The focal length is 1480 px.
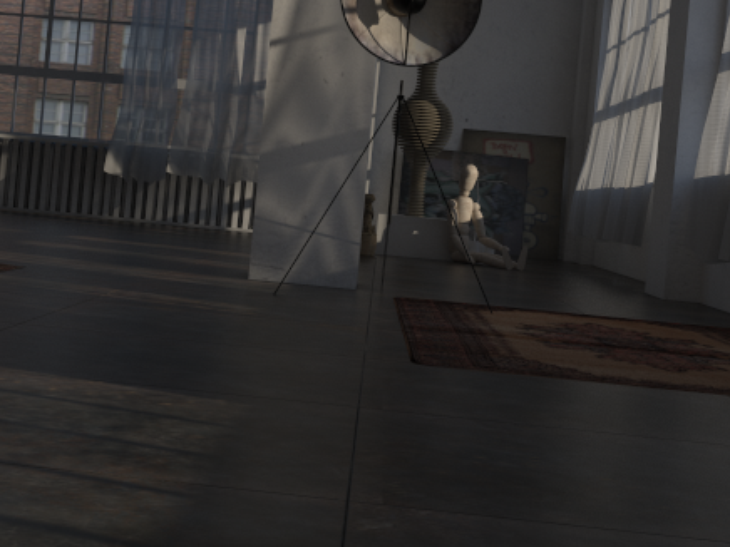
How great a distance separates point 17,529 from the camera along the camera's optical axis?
204cm

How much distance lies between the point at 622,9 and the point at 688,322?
7110mm

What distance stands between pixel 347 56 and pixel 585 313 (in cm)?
186

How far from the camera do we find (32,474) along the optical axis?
2.42 meters

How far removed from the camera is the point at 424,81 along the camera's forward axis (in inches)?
542

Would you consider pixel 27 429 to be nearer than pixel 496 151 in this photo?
Yes

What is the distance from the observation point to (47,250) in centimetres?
910

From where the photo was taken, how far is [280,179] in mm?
8073

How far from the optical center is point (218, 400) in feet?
11.3

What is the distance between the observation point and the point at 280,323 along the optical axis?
18.3ft

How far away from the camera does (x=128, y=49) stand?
16713mm

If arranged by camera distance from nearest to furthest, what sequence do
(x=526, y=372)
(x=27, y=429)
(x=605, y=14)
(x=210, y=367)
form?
1. (x=27, y=429)
2. (x=210, y=367)
3. (x=526, y=372)
4. (x=605, y=14)

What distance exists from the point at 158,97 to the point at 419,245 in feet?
14.7

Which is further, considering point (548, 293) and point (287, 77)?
point (548, 293)

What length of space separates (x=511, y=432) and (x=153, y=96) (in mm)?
13772

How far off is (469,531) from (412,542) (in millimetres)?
152

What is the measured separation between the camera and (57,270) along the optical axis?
290 inches

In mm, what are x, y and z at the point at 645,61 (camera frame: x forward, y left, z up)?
(12680, -2360, 1803)

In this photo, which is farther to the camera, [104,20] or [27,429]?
[104,20]

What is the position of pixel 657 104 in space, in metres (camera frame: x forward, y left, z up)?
(11.84, -2.29, 1.34)

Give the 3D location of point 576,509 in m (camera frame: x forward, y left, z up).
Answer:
(2.61, -0.36, -0.40)

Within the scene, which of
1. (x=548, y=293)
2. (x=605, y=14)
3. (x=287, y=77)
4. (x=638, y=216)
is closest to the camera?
(x=287, y=77)

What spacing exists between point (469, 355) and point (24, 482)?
2818 millimetres
